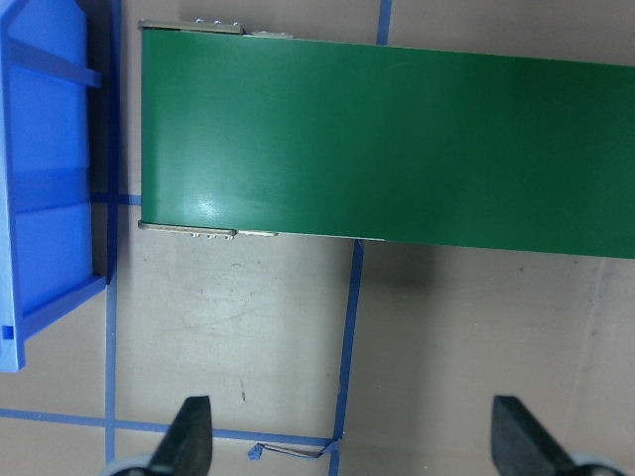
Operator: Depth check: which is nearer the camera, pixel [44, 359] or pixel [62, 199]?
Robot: Pixel [62, 199]
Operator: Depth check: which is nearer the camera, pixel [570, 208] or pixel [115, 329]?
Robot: Pixel [570, 208]
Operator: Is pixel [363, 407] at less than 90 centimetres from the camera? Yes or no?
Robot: Yes
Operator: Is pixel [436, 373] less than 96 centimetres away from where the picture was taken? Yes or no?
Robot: Yes
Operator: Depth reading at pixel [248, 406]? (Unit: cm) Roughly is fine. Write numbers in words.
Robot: Forty-eight centimetres
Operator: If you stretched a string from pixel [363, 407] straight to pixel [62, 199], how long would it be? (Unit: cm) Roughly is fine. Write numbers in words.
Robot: Thirty-five centimetres
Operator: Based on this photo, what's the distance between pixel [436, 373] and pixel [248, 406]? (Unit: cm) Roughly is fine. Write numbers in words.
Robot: Twenty centimetres
